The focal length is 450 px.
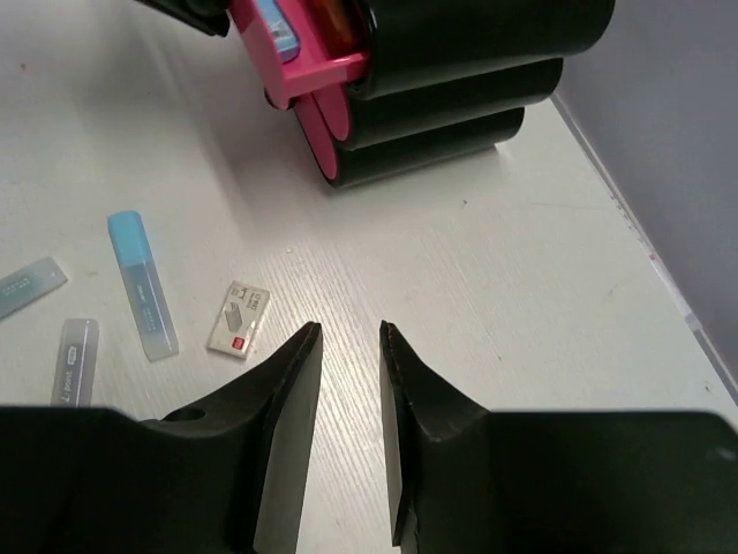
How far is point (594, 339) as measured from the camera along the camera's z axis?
0.431 meters

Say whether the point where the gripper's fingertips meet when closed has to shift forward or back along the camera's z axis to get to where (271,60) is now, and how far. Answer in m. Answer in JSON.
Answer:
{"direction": "forward", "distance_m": 0.108}

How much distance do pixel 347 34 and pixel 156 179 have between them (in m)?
0.212

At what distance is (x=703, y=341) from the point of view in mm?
468

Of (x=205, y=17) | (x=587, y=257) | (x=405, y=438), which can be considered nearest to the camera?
(x=405, y=438)

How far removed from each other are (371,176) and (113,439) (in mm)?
377

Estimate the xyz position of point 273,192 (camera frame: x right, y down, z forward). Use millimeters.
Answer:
(-85, -82, 402)

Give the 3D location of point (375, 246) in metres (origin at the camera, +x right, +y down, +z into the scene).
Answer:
(0.005, -0.034, 0.408)

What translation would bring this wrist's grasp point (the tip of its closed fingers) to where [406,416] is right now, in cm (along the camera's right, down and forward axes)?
(1.3, 0.6, -7.2)

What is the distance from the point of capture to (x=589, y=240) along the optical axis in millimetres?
466

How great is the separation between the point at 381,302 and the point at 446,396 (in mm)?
306

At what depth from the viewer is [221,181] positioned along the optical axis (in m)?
0.394

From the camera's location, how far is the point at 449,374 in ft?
1.273

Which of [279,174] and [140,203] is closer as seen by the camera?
[140,203]

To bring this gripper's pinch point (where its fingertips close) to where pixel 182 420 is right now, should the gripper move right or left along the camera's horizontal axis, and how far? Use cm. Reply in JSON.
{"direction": "left", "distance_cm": 2.3}

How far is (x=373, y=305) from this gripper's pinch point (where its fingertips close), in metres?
0.242

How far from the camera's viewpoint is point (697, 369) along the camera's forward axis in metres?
0.448

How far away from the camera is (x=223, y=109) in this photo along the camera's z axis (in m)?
0.415

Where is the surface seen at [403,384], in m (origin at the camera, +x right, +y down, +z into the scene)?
(0.007, 0.021, 0.093)

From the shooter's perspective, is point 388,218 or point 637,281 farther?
point 637,281

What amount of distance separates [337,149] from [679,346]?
0.391 metres

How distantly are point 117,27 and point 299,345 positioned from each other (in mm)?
447

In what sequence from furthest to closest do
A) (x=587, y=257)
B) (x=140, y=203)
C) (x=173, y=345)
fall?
1. (x=587, y=257)
2. (x=140, y=203)
3. (x=173, y=345)

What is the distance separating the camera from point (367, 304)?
390mm

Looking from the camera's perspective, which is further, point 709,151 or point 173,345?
point 709,151

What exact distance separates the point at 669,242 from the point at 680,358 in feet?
0.414

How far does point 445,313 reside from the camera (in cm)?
40.4
